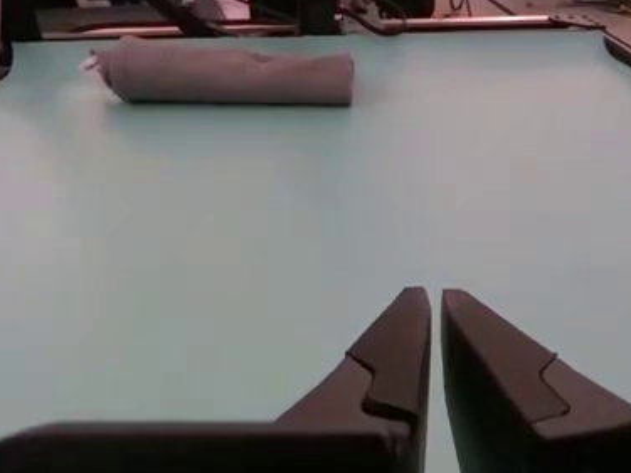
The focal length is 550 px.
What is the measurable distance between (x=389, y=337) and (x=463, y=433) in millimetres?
19

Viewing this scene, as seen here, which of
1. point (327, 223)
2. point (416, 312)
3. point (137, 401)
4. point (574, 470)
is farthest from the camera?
point (327, 223)

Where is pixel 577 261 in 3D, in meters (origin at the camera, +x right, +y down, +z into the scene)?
(0.164, 0.016, 0.325)

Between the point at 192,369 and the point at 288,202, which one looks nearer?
the point at 192,369

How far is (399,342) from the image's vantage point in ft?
0.259

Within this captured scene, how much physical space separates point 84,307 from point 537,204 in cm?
30.3

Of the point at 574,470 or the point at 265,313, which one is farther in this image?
the point at 265,313

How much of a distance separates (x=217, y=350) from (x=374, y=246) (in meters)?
0.120

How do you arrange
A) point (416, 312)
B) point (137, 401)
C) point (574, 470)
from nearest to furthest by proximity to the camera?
point (574, 470) < point (416, 312) < point (137, 401)

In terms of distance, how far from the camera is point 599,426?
0.053m

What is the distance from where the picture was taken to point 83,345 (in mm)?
299

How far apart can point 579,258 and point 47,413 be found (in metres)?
0.302

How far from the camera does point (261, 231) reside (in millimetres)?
375

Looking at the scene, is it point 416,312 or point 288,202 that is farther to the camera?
point 288,202

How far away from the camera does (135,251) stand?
0.367 metres

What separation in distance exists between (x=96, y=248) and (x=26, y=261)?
42 millimetres

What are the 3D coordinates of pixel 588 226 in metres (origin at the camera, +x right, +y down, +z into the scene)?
(0.187, -0.007, 0.355)

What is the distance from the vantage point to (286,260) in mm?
347

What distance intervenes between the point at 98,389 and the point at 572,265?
271 millimetres

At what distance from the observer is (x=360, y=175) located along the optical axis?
430 millimetres

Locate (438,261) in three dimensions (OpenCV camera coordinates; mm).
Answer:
(77, 16, 336)

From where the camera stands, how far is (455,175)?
16.68 inches

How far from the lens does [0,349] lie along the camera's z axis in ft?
0.992
